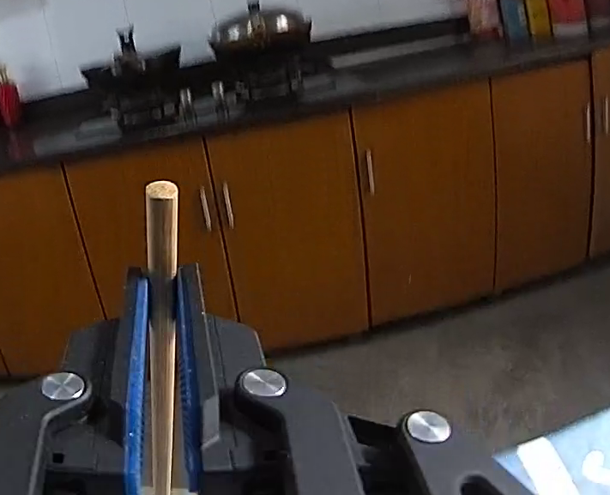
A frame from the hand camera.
Input: Depth to the spot at (260, 147), please. (in meters)
Output: 1.33 metres
Input: checking depth order, the spot at (69, 442) or the spot at (44, 38) nearer the camera?
Output: The spot at (69, 442)
Input: What's the distance from my viewpoint to the spot at (609, 109) (meters)?
Output: 1.45 metres
